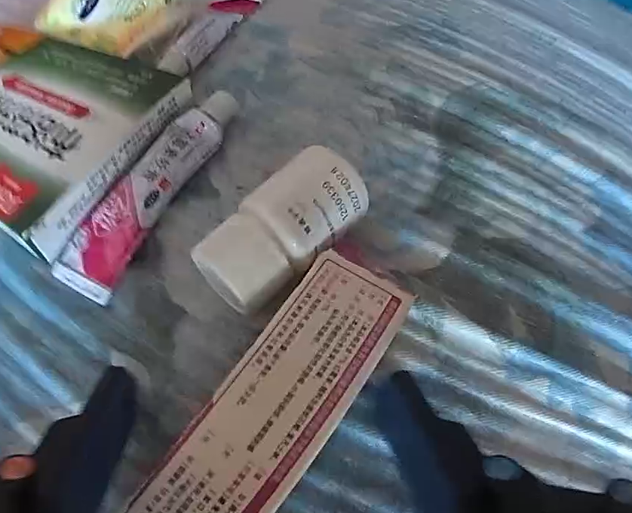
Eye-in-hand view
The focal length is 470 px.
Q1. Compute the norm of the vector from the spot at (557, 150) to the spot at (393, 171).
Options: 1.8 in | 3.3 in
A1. 3.3 in

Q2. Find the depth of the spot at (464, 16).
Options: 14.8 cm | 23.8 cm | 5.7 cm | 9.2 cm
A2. 23.8 cm

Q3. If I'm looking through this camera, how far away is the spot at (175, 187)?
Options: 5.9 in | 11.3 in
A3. 5.9 in

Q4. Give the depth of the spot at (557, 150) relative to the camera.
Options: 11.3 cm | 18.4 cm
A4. 18.4 cm

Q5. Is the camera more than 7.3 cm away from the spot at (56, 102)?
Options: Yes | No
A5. Yes

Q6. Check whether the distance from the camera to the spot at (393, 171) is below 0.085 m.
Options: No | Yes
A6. No

